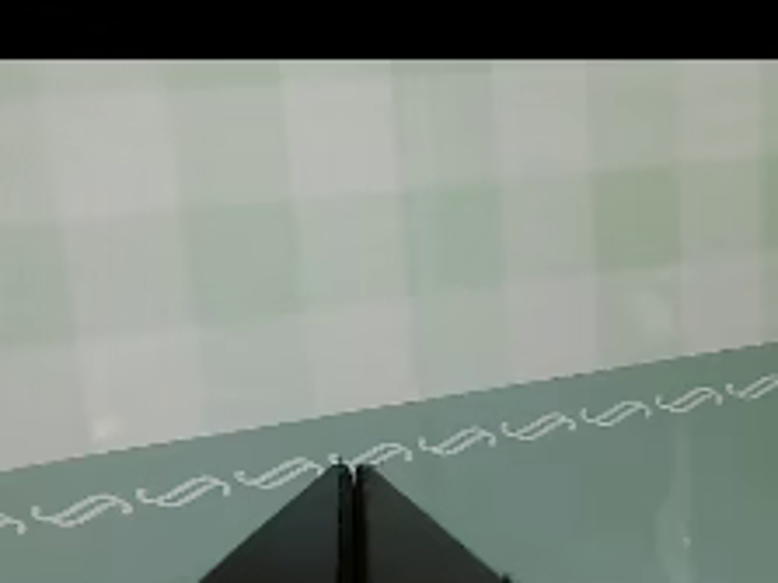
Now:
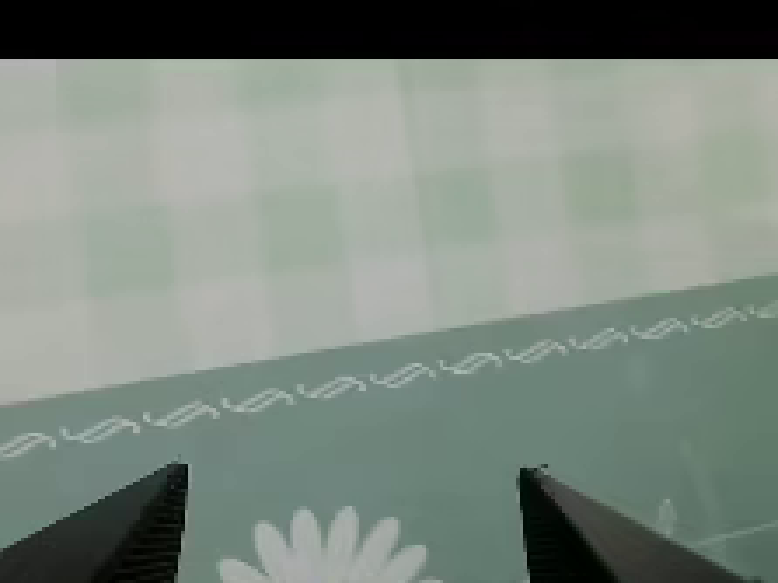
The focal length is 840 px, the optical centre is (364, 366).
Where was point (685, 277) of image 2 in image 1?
[718, 334]
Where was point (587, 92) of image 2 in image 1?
[634, 89]
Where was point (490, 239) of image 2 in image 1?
[487, 281]
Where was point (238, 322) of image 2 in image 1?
[151, 386]
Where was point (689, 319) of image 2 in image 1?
[714, 385]
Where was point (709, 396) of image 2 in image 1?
[723, 476]
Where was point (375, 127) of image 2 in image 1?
[350, 125]
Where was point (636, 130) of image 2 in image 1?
[688, 144]
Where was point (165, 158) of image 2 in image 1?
[55, 158]
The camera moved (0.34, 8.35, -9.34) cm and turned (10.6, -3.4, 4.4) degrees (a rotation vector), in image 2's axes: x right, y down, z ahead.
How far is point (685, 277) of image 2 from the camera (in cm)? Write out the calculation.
In image 1: (718, 334)
Lens distortion: small
Without the rotation = (718, 334) rotated by (-10.6, 3.4, -4.4) degrees = (784, 461)
Parallax in y = 461 - 277 = 184 px
Pixels from centre = 461 - 366 = 95 px
Depth = (focal length * move down - pixels from centre * move ahead) / parallax = (840 * 8.35 - 95 * (-9.34)) / 184 = (7014 - (-887.3)) / 184 = 7901.3 / 184 = 42.9 cm
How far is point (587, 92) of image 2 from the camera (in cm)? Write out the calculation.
In image 1: (634, 89)
Lens distortion: small
Without the rotation = (634, 89) rotated by (-10.6, 3.4, -4.4) degrees = (661, 228)
Parallax in y = 228 - 92 = 136 px
Pixels from centre = 228 - 366 = -138 px
Depth = (focal length * move down - pixels from centre * move ahead) / parallax = (840 * 8.35 - (-138) * (-9.34)) / 136 = (7014 - 1288.92) / 136 = 5725.08 / 136 = 42.1 cm
